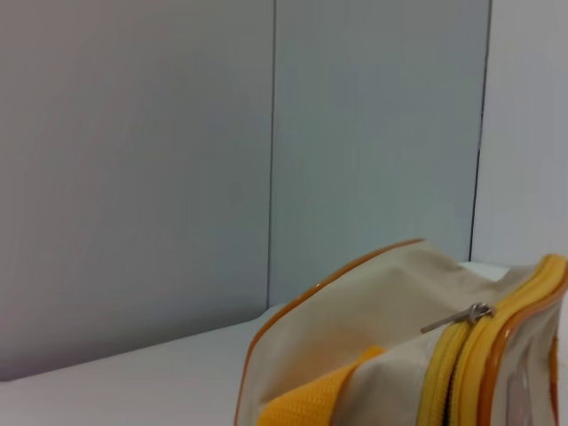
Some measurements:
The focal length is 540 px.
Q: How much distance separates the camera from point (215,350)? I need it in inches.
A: 19.0
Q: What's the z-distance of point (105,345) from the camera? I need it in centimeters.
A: 46.8
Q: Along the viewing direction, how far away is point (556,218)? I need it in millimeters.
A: 752
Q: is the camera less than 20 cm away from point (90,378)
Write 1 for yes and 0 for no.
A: 0
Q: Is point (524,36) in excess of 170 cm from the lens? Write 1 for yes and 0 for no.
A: 0
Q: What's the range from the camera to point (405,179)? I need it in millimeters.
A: 713
